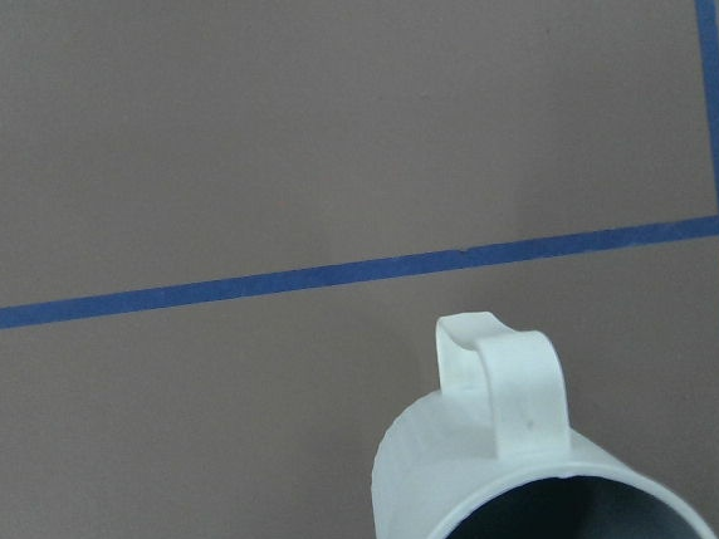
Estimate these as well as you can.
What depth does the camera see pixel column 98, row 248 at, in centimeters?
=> 27.4 centimeters.
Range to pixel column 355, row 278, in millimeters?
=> 279 millimeters.
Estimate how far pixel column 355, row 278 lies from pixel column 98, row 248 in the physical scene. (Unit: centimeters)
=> 12.1 centimeters.
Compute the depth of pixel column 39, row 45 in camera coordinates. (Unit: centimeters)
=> 27.1 centimeters.
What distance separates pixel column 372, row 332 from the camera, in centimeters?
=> 28.0 centimeters.
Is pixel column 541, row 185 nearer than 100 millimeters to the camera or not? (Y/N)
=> N.
